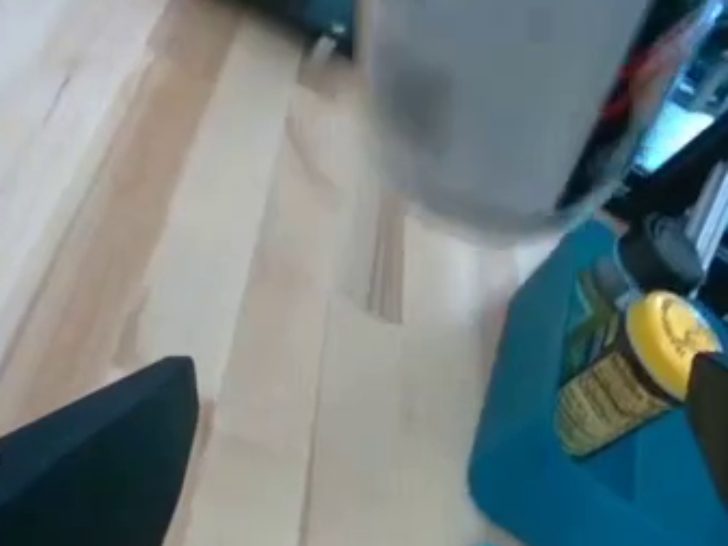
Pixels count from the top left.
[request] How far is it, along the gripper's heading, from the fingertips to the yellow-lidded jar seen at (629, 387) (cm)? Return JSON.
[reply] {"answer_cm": 16.3}
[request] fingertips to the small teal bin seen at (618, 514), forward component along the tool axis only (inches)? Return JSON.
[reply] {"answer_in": 5.6}
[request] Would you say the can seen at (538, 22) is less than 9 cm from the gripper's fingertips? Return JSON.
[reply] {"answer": true}
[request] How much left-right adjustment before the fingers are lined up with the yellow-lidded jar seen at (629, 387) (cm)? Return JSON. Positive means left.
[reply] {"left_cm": -9.0}
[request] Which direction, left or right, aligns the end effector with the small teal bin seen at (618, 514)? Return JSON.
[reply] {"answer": "right"}
